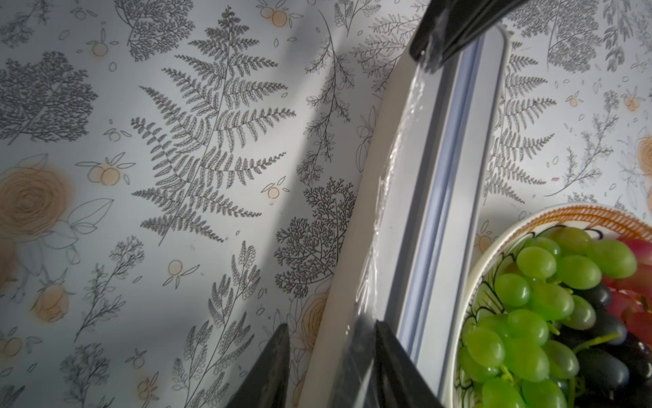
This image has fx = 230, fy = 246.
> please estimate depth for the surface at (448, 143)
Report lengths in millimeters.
110 mm
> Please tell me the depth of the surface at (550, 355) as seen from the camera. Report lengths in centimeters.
13.1 cm
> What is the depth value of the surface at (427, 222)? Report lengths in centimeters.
10.2 cm
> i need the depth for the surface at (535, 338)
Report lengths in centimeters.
12.6 cm
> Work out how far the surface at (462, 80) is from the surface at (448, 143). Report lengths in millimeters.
34 mm
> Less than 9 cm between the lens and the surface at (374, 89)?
no
